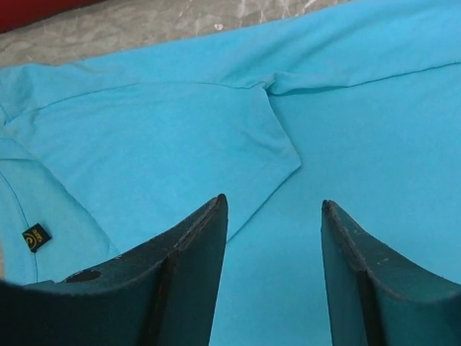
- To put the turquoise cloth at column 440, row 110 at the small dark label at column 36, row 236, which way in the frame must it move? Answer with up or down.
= down
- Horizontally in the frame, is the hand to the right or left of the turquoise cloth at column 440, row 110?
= left
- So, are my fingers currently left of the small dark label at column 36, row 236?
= no
